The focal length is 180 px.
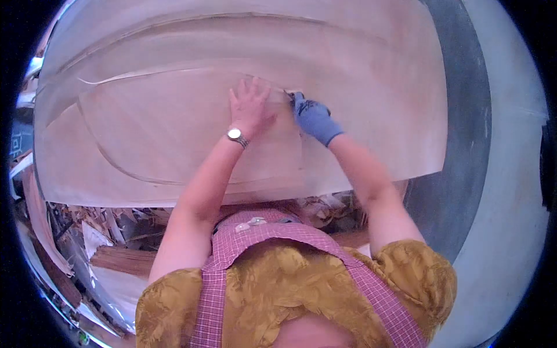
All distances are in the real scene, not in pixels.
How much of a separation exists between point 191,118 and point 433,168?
4.125 ft

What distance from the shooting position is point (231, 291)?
15.6 centimetres

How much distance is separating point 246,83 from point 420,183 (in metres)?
2.083

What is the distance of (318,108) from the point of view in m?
0.425

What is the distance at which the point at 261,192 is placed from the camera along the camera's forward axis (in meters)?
0.564

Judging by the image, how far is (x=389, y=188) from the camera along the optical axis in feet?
1.051

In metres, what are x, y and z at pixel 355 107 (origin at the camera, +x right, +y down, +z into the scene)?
(0.248, -0.200, 0.543)

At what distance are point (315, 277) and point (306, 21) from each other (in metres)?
0.646

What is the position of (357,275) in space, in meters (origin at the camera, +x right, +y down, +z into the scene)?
(0.103, 0.147, 0.194)

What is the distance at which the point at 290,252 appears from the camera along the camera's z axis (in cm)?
20.4

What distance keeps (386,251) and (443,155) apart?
1.127m

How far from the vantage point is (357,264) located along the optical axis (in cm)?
21.7

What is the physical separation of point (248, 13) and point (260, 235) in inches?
22.39

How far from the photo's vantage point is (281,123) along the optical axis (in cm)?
49.7

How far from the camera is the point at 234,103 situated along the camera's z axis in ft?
1.298

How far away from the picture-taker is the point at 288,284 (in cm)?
18.3

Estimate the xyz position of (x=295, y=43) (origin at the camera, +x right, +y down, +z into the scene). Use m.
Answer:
(0.040, -0.366, 0.439)
